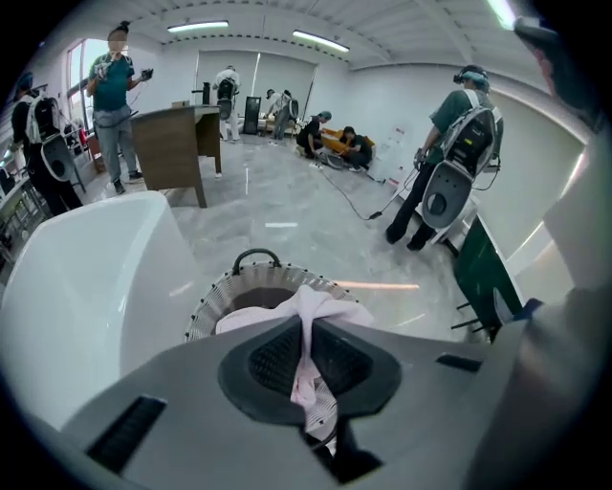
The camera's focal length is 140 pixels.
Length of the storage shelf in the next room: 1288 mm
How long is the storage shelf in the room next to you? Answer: The storage shelf in the next room is 1288 mm long.
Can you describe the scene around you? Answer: I'm in a bright room with white walls and a shiny grey floor, where several people are standing or crouching, some wearing backpack-like gear. Right in front of me, my gripper is holding a pale pink cloth over a round basket, with a smooth white object to the left. Farther back there is a brown desk.
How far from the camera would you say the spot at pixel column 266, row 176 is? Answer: About 1.65 m
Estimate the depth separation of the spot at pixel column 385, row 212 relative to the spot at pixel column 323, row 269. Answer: About 0.84 m
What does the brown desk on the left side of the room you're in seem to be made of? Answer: It seems to be made of wood or a wood-look board.
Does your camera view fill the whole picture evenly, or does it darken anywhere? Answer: The picture darkens to black at the corners, as is typical of a fisheye view.
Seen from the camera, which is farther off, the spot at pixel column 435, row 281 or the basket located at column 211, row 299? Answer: The spot at pixel column 435, row 281
